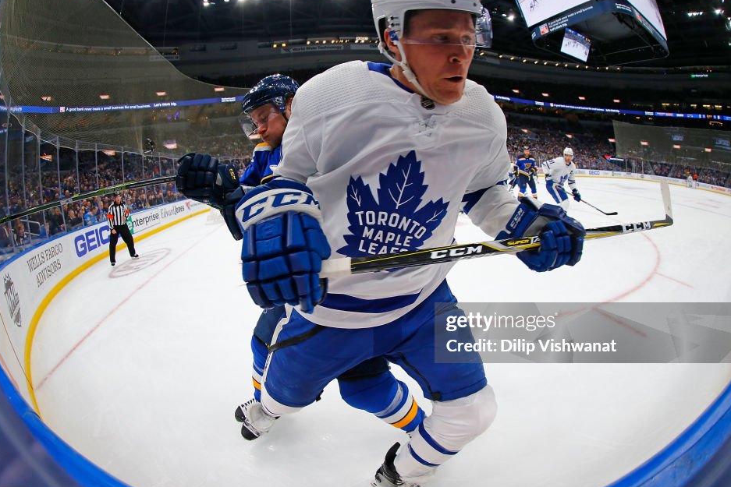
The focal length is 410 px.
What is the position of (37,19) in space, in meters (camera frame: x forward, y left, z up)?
(3.67, 2.98, 2.04)

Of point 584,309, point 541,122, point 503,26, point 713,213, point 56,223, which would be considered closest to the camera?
point 584,309

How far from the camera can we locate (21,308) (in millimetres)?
2543

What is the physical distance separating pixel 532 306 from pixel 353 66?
2684 mm

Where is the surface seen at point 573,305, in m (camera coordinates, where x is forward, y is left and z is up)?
(3.22, -1.61, -0.48)

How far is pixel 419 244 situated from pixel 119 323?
2884 millimetres

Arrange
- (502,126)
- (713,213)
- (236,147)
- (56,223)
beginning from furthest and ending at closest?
(236,147) → (713,213) → (56,223) → (502,126)

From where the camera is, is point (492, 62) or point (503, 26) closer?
point (503, 26)

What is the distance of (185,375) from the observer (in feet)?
7.44

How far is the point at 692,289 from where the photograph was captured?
345 cm

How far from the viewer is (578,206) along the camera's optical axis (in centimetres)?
863

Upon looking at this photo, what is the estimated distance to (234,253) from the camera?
5.39 metres

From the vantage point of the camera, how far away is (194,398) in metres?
2.04

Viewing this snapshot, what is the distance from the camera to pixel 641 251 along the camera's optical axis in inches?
182

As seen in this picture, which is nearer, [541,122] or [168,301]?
[168,301]

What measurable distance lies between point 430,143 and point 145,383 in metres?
2.04

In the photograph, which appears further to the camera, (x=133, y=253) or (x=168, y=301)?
(x=133, y=253)

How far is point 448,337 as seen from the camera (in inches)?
50.0

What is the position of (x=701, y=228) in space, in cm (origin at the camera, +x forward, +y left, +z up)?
(510, -410, 18)

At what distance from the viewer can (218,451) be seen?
5.37 feet

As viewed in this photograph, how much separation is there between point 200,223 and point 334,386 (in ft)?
23.0

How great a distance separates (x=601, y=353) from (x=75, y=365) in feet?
10.3

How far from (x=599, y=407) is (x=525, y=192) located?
7469mm
